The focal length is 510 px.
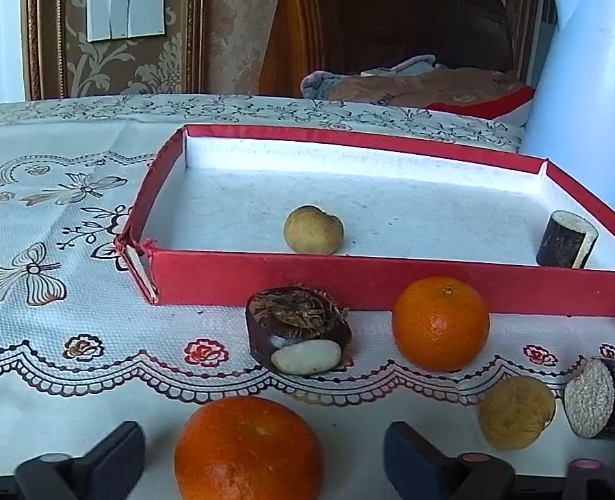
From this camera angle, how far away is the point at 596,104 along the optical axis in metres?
0.417

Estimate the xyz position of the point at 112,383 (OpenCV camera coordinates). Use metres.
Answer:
(-0.075, 0.051, 0.183)

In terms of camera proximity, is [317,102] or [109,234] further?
[317,102]

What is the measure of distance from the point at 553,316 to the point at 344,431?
152 millimetres

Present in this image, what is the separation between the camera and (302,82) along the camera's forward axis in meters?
1.189

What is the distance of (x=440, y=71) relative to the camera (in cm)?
157.0

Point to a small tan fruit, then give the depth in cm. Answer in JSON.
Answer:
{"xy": [312, 229], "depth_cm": 26.8}

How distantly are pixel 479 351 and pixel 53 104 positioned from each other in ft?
1.901

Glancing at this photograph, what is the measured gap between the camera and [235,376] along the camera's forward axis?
19.6cm

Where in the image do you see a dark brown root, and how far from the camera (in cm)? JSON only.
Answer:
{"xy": [297, 332], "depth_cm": 19.1}

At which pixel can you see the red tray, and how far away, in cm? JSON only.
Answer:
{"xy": [407, 281], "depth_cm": 23.0}

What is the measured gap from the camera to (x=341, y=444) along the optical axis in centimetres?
17.2

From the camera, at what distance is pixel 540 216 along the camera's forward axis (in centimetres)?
38.6

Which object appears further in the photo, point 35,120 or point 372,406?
point 35,120

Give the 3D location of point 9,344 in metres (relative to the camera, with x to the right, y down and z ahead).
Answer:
(-0.128, 0.038, 0.191)

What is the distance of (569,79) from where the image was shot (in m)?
0.430

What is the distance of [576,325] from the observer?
25.6cm

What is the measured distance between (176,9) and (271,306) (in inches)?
37.73

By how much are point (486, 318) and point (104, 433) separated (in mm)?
159

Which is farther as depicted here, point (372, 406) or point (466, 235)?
point (466, 235)
